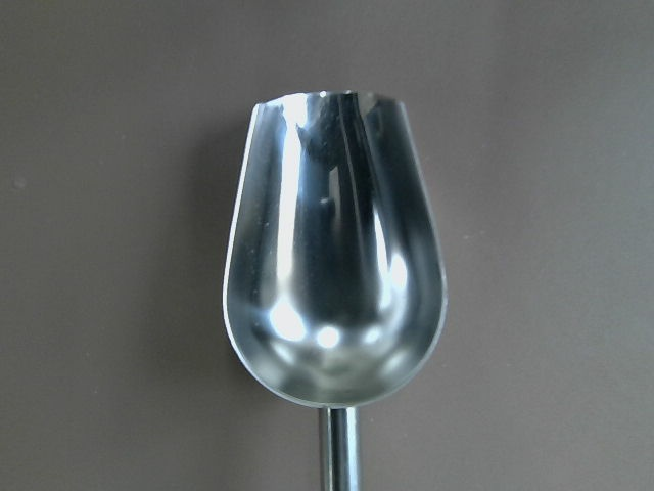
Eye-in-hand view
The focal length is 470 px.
Operator: Estimate the camera's range to pixel column 229, row 414. Tell me briefly.
Robot: Looking through the camera, pixel column 229, row 414 is about 27.6cm away.
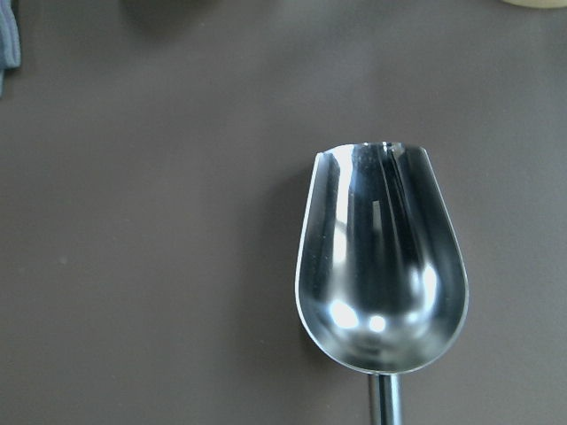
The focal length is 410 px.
Operator: Estimate the camera's range to pixel column 246, row 83. Tell me briefly.
Robot: Looking through the camera, pixel column 246, row 83 is about 31.4cm away.
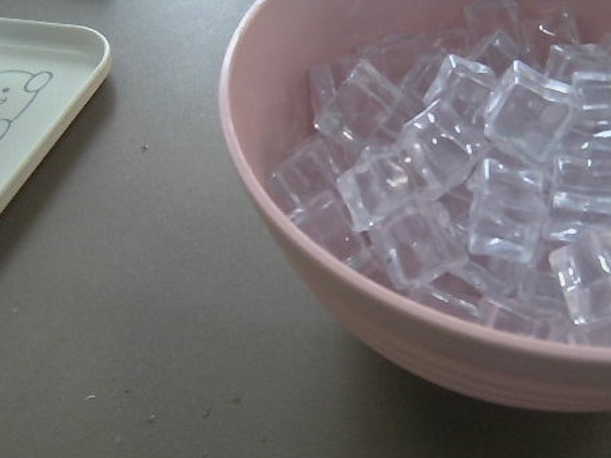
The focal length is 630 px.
Operator: Estimate the camera's range to pixel column 529, row 46. Tell me briefly.
Robot: Looking through the camera, pixel column 529, row 46 is about 25.2cm away.
